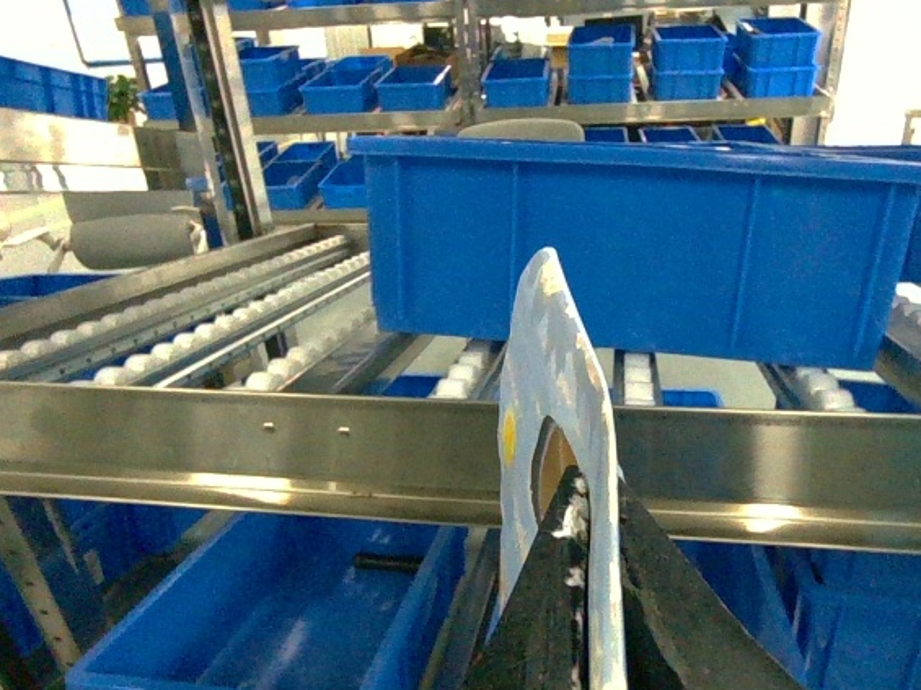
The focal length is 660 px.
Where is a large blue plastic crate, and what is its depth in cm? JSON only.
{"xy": [757, 287], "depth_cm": 55.1}
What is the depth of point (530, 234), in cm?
56.5
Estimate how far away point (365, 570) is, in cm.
115.8
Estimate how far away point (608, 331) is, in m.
0.589
